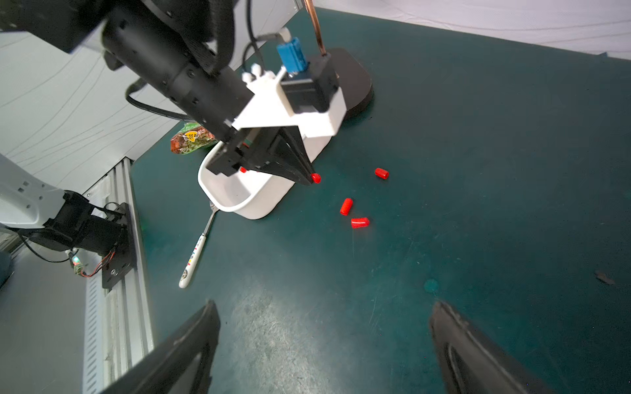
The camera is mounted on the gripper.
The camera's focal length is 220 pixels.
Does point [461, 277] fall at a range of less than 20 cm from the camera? no
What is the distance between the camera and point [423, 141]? 35.2 cm
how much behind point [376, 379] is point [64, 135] 34.5 cm
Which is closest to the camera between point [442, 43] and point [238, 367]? point [238, 367]
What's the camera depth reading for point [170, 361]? 6.6 cm
